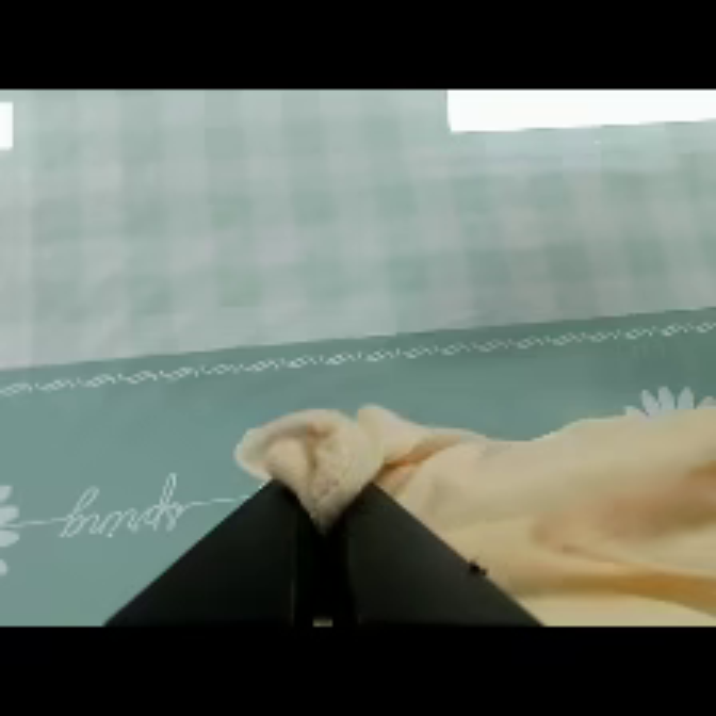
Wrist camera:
point (592,369) depth (from camera) ... 68.1 centimetres
depth to point (81,340) ... 65.6 centimetres
Euclidean point (81,340)–point (212,391) ... 12.1 centimetres
point (212,391) observed depth ... 65.0 centimetres
camera depth of point (471,410) ... 66.1 centimetres
point (586,394) z-depth ... 67.3 centimetres
camera range to point (356,263) ... 69.7 centimetres
